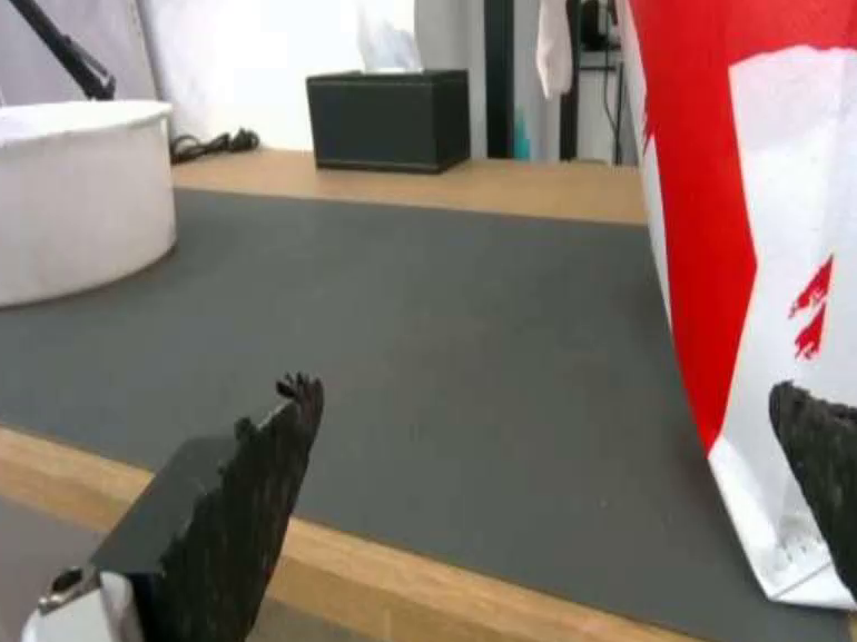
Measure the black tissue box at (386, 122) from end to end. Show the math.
Physical size ≈ 22.9 cm
Edge pixels: (311, 124), (468, 120)
Size in pixels = sqrt((468 - 311)^2 + (124 - 120)^2) = 157 px
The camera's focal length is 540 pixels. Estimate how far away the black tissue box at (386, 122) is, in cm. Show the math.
Distance = focal length * physical size / size in pixels = 540 * 22.9 / 157 = 78.8 cm
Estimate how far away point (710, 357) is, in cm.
19.9
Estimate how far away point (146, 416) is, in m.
0.301
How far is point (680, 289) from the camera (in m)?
0.213
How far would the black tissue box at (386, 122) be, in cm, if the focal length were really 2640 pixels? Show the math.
Distance = focal length * physical size / size in pixels = 2640 * 22.9 / 157 = 385.1 cm
